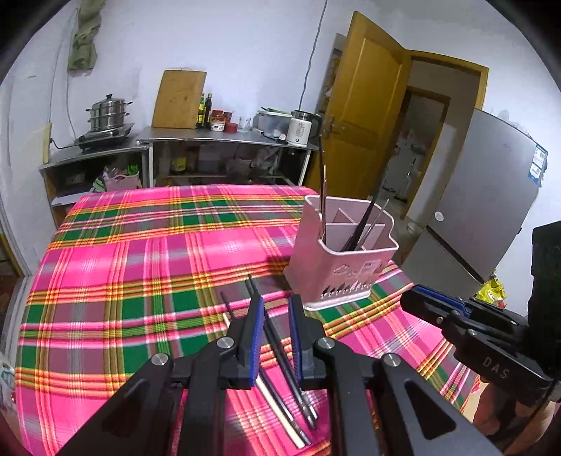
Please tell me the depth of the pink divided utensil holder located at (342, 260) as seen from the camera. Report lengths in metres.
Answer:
Approximately 0.265 m.
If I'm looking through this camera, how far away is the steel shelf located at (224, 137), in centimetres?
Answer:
Approximately 114.0 cm.
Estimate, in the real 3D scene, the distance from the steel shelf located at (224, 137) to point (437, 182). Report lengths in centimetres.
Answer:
Approximately 268.7 cm.
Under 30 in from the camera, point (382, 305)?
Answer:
Yes.
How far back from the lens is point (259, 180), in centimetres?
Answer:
Approximately 151.3 cm.
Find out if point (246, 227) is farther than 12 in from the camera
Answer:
Yes.
